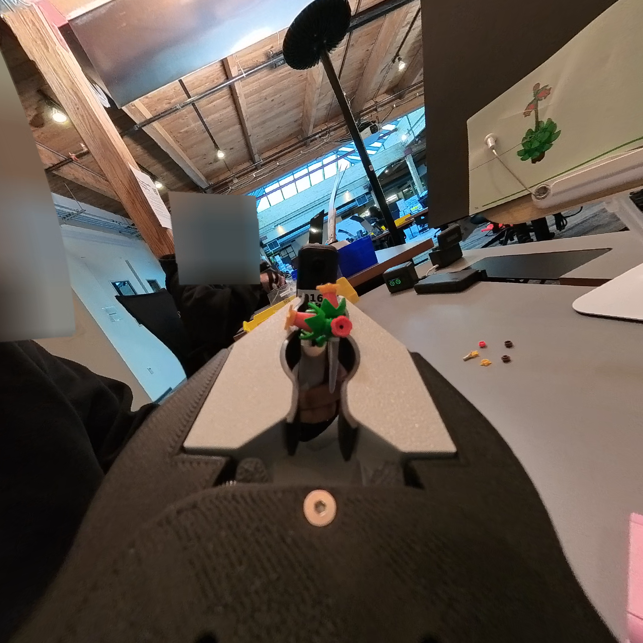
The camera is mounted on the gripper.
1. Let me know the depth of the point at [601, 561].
roughly 12.2 cm
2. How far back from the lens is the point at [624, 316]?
roughly 24.8 cm
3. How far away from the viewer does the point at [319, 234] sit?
roughly 249.7 cm
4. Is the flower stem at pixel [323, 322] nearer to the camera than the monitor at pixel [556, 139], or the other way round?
the flower stem
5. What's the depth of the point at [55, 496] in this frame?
roughly 25.2 cm
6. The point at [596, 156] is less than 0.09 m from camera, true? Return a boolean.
false
